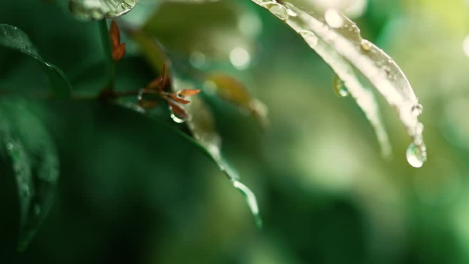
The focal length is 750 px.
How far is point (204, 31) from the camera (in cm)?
21.3
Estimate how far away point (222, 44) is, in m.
0.213
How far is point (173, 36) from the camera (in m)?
0.207
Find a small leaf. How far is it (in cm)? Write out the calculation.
Pixel: (28, 162)
Opposite edges: (13, 100), (33, 236)
Apparent span = √((33 − 13)² + (236 − 100)²) = 137 px
Actual span ≈ 3.0 cm
Distance from the camera = focal length × actual span / apparent span = 750 × 3.0 / 137 = 16.4 cm
